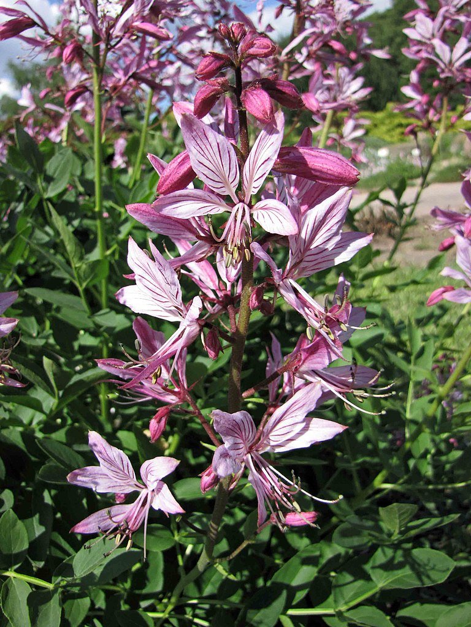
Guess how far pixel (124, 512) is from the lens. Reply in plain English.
Pixel (124, 512) lies at roughly 23.4 centimetres from the camera.
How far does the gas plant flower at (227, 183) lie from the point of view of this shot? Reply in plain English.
Looking through the camera, the gas plant flower at (227, 183) is about 20.1 centimetres away.
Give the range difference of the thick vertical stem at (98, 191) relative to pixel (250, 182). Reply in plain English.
Measured from the camera, the thick vertical stem at (98, 191) sits behind pixel (250, 182) by 12.5 centimetres.
